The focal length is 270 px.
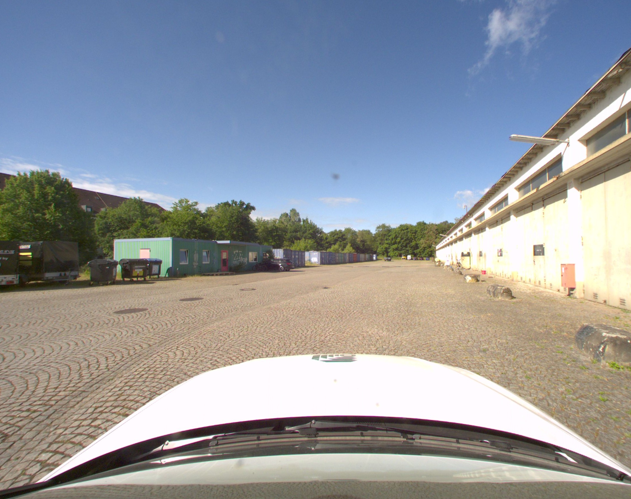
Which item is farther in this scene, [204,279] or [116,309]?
[204,279]

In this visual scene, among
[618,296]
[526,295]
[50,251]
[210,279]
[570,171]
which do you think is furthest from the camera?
[210,279]

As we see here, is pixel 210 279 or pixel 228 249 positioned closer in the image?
pixel 210 279

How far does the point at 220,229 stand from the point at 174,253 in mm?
35161

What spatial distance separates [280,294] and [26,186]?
4357 cm

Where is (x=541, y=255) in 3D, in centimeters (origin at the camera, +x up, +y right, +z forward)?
(-23, 938, 1066)

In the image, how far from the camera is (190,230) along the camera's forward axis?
161 feet

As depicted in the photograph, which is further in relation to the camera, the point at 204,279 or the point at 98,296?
the point at 204,279

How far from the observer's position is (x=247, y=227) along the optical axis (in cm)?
6461

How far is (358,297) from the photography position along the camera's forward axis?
10.1 m

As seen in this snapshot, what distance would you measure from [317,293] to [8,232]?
39.6 meters

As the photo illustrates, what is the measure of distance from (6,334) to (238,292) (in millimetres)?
6939

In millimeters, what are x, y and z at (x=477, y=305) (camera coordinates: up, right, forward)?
(-1598, 4702, 7510)

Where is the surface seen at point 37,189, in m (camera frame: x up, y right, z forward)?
(7.00, -32.81, 33.72)

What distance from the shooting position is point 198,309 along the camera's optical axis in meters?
8.53

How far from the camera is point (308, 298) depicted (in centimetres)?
1042

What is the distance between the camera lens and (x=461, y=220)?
98.4 feet

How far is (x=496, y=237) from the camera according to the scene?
1752 centimetres

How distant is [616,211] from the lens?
6.36m

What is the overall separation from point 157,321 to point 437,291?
9803 millimetres

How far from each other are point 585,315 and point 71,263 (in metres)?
22.3

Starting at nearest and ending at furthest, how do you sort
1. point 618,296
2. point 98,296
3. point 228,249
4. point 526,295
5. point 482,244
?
point 618,296, point 526,295, point 98,296, point 482,244, point 228,249

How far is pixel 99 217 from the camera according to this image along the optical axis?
5956cm
